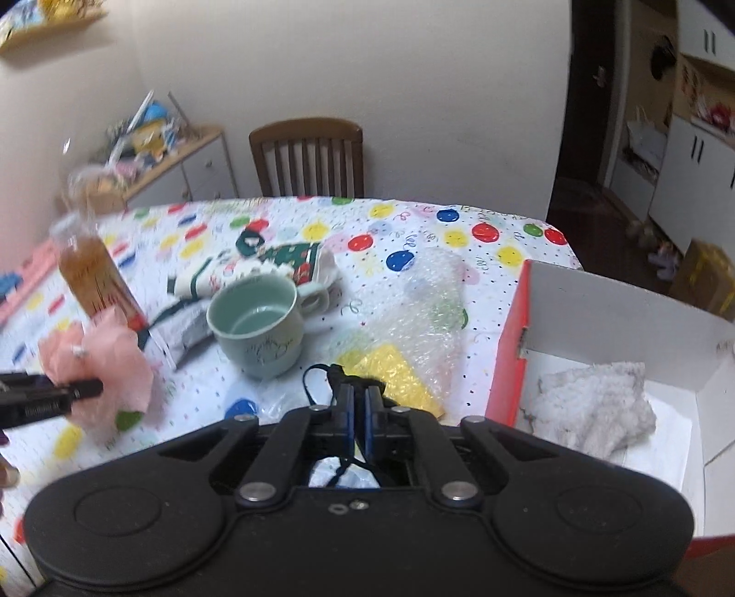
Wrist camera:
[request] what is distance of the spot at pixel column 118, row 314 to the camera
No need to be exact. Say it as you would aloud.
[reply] Twenty-nine centimetres
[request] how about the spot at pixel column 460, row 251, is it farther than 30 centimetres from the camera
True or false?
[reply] True
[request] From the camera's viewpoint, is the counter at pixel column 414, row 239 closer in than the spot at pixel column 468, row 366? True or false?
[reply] False
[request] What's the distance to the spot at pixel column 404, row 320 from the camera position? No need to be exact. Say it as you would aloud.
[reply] Thirty-eight centimetres
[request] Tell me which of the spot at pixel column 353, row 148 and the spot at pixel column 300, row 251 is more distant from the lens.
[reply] The spot at pixel column 353, row 148
